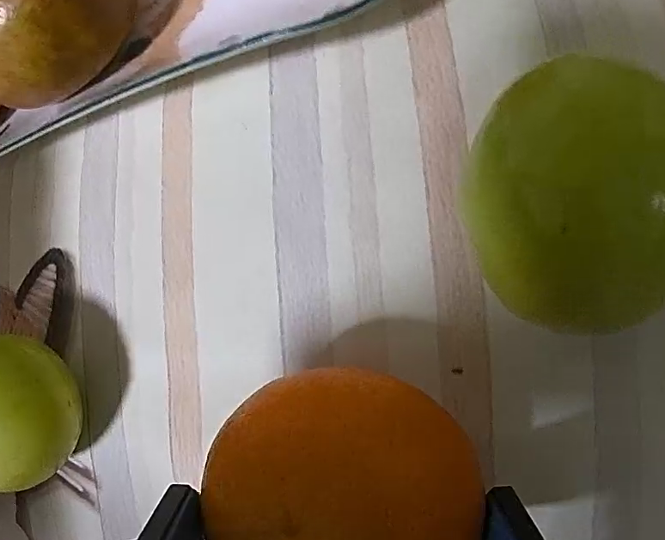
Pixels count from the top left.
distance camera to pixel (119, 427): 16.4 cm
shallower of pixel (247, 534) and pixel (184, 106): pixel (247, 534)
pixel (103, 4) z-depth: 14.3 cm
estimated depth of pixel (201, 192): 16.4 cm
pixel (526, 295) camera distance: 10.0 cm
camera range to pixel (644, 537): 11.2 cm
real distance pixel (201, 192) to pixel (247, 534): 10.8 cm
